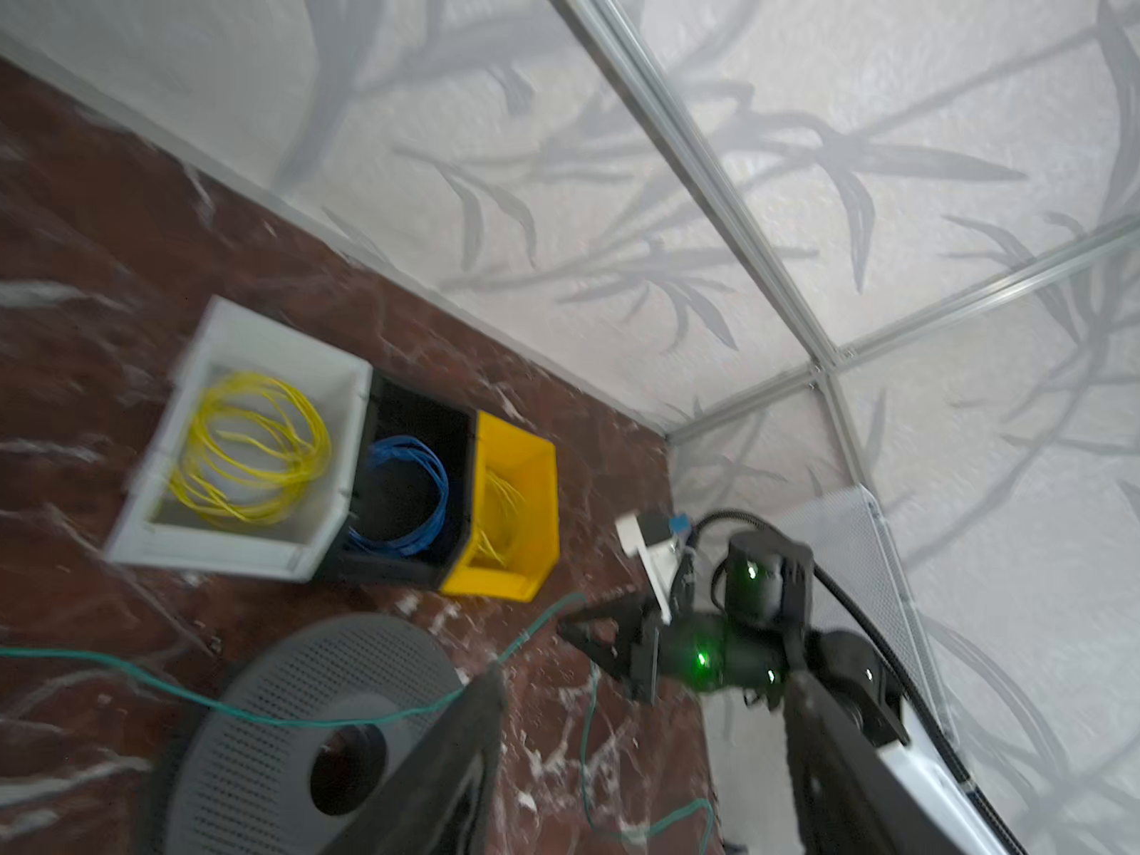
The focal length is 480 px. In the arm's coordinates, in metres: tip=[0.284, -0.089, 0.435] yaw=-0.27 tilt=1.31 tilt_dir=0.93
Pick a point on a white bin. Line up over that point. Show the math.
White bin: pixel (162, 536)
Where the gripper would land: (86, 791)
Offset right in the picture: about -0.038 m (measured in the arm's xy plane; from this camera angle, the point appears right of the landing spot)
Offset up in the picture: about 0.131 m
Picture right, in the arm's axes = (cos(yaw), sin(yaw)) = (cos(-0.27), sin(-0.27)) = (0.964, -0.267)
Picture up, in the arm's axes = (-sin(yaw), cos(yaw)) = (0.267, 0.964)
Move = offset right * picture right + offset up * picture up = -0.038 * (0.964, -0.267) + 0.131 * (0.267, 0.964) = (-0.002, 0.136) m
New position = tip + move = (0.284, -0.089) + (-0.002, 0.136) = (0.282, 0.047) m
Length of the move = sqrt((-0.002)^2 + 0.136^2) = 0.136 m
Already lined up (within 0.02 m)? 0.136 >= 0.02, so no
